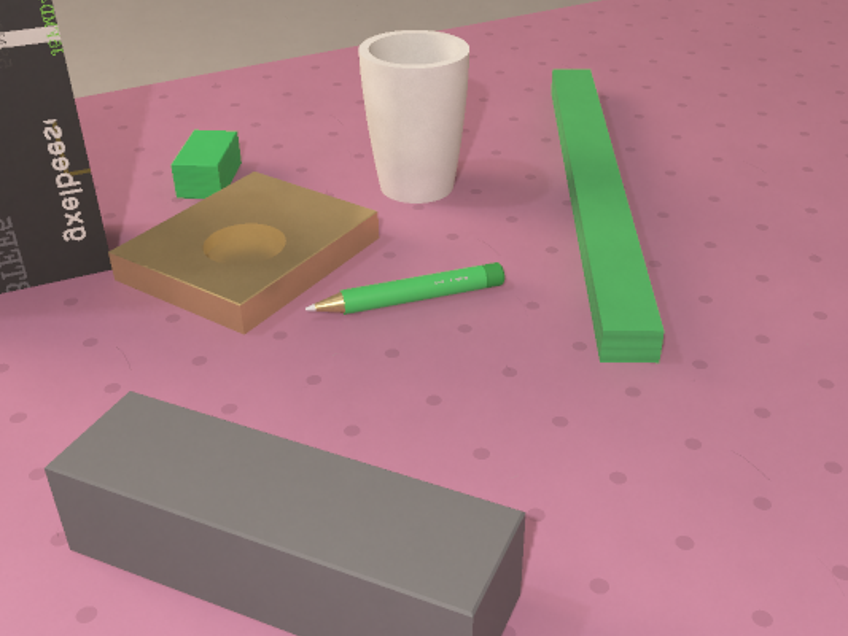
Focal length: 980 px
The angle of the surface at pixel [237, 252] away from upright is 90°.
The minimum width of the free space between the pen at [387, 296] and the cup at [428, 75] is 0.075 m.
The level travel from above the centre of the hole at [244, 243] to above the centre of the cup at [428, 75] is 0.112 m.
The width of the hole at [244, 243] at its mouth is 0.036 m.
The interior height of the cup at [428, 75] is 0.070 m.
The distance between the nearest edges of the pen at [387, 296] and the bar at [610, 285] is 0.036 m.
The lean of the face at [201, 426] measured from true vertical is 90°.
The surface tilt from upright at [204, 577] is 0°.
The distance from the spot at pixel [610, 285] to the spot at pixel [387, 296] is 0.093 m.
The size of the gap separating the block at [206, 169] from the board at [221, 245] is 0.013 m.
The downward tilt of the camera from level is 35°.
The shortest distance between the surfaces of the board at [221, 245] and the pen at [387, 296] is 0.014 m.
